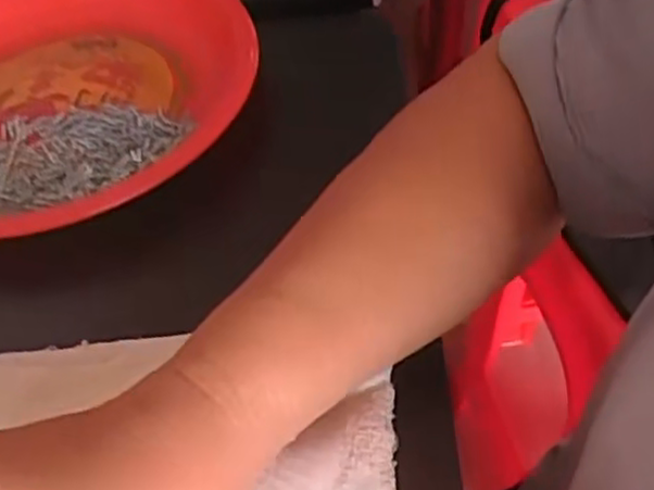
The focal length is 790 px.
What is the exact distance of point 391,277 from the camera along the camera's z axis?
0.282 meters

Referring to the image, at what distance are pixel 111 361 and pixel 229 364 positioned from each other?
0.120m

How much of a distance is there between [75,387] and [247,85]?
0.185 m

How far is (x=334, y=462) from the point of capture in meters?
0.288

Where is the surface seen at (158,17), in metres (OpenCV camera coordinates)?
(-0.098, -0.132, 0.497)

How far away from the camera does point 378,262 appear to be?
0.932 ft

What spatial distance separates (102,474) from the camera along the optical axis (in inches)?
7.89

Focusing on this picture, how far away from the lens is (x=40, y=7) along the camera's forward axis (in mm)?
522

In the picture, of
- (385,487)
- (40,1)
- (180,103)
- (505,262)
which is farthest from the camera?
(40,1)

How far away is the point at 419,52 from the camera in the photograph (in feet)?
4.509

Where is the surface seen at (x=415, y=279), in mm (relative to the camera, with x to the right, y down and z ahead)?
(32, 13, 284)

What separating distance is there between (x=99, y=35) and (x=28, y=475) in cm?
36.4

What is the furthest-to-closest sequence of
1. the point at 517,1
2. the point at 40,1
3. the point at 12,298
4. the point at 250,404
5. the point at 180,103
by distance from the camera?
the point at 517,1
the point at 40,1
the point at 180,103
the point at 12,298
the point at 250,404

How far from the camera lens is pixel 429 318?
0.959ft

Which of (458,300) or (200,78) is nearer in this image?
(458,300)

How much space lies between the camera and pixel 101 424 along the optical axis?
0.708ft

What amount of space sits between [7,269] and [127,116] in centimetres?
10.3

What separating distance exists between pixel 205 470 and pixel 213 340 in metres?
0.045

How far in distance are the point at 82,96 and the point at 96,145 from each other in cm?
5.0

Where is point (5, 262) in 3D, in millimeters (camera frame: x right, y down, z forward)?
(-157, 10, 409)

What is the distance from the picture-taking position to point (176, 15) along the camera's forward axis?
492 millimetres

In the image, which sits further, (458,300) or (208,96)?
(208,96)

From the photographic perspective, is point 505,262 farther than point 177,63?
No
